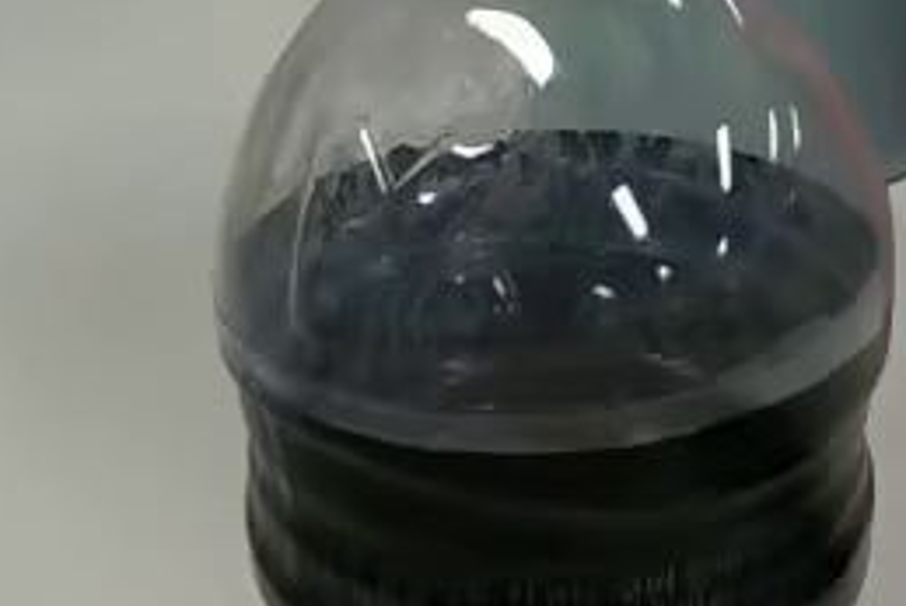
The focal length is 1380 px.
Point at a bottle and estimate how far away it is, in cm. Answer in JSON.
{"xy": [557, 338], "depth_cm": 11.3}
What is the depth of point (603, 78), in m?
0.117
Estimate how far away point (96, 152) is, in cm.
49.1
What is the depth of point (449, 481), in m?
0.117
